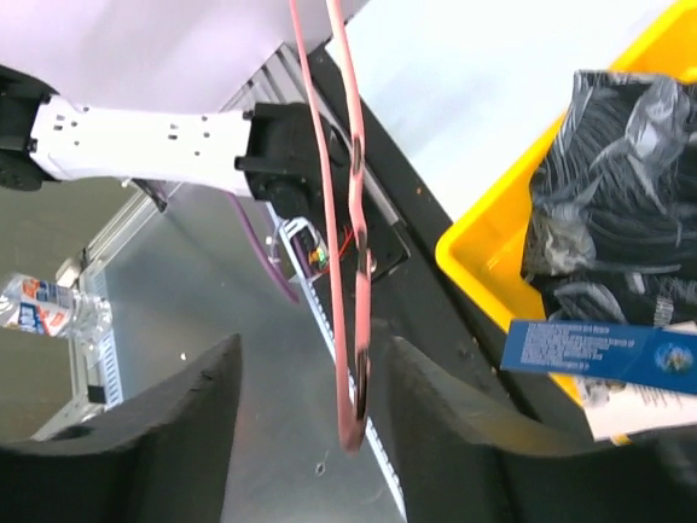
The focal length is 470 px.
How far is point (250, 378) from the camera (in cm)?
53.6
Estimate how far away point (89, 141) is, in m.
0.406
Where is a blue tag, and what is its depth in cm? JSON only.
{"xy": [642, 355], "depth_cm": 26.5}
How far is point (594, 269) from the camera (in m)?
0.306
